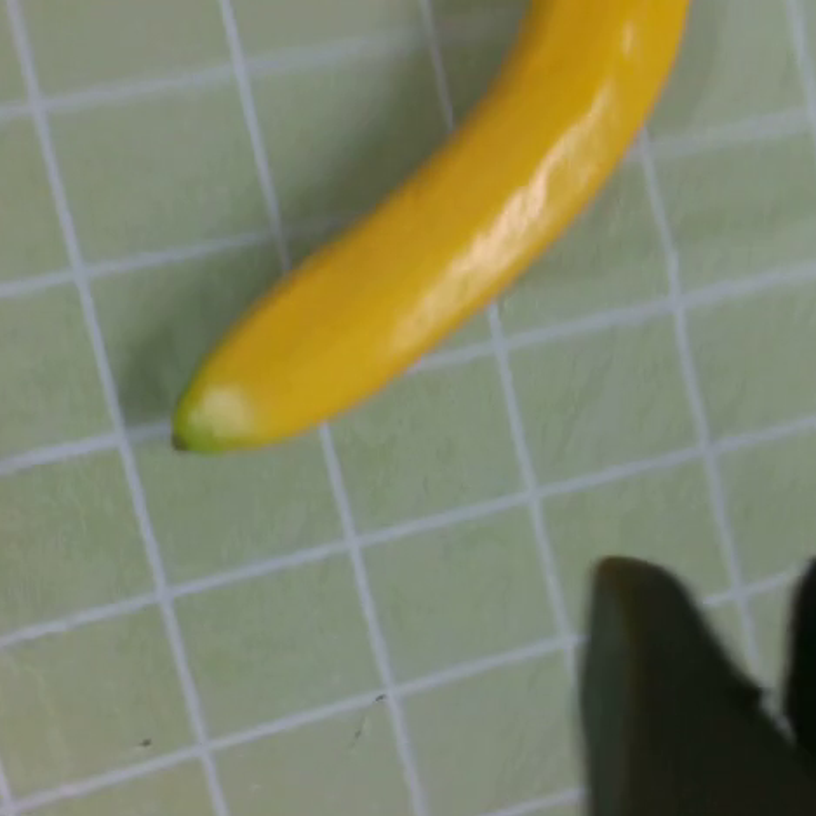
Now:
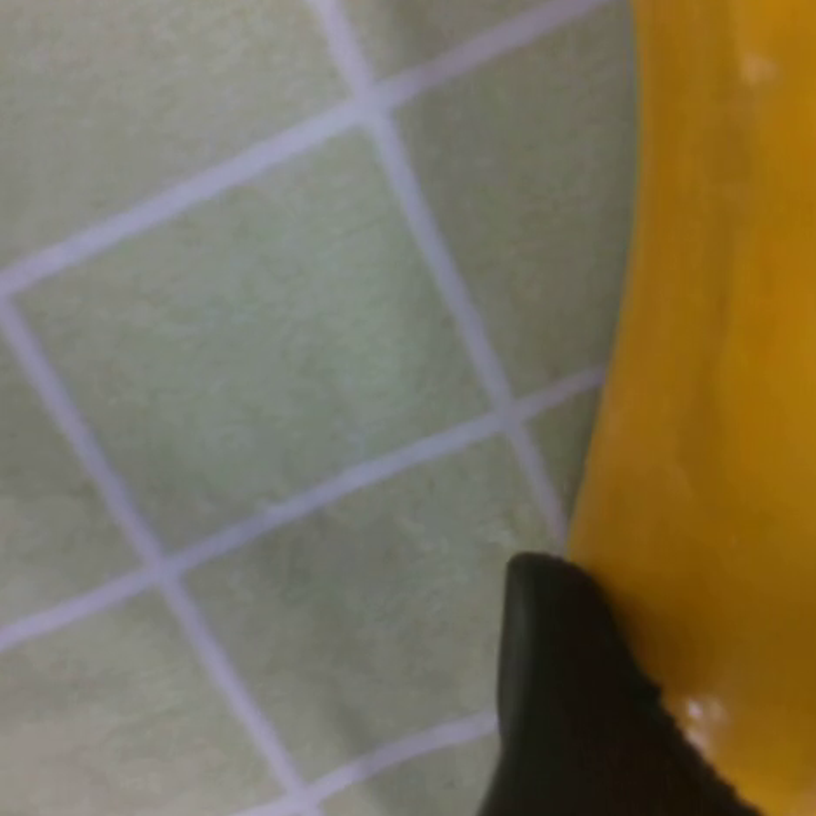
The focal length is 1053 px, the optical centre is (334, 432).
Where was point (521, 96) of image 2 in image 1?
[303, 108]
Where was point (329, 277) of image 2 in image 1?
[198, 170]
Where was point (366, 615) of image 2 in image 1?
[181, 359]
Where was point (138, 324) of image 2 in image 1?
[97, 170]
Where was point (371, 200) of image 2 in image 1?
[225, 138]
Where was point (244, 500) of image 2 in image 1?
[129, 277]
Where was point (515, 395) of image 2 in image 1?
[280, 252]
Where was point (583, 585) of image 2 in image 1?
on the gripper
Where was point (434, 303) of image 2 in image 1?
[247, 195]
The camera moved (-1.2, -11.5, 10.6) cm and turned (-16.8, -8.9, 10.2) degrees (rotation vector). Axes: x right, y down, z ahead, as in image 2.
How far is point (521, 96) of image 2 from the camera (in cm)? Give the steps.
In image 1: (303, 108)
Lens distortion: small
Without the rotation = (303, 108) rotated by (16.8, 8.9, -10.2) degrees = (379, -279)
Disparity in y = -279 - 96 = -375 px
Pixels from centre = -279 - 432 = -711 px
Depth = (focal length * move down - pixels from centre * move ahead) / disparity = (1053 * (-11.5) - (-711) * 10.6) / (-375) = (-12109.5 - (-7536.6)) / (-375) = -4572.9 / (-375) = 12.2 cm
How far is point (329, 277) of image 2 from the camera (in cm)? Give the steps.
In image 1: (198, 170)
Lens distortion: small
Without the rotation = (198, 170) rotated by (16.8, 8.9, -10.2) degrees = (277, -170)
Disparity in y = -170 - 277 = -447 px
Pixels from centre = -170 - 432 = -602 px
Depth = (focal length * move down - pixels from centre * move ahead) / disparity = (1053 * (-11.5) - (-602) * 10.6) / (-447) = (-12109.5 - (-6381.2)) / (-447) = -5728.3 / (-447) = 12.8 cm
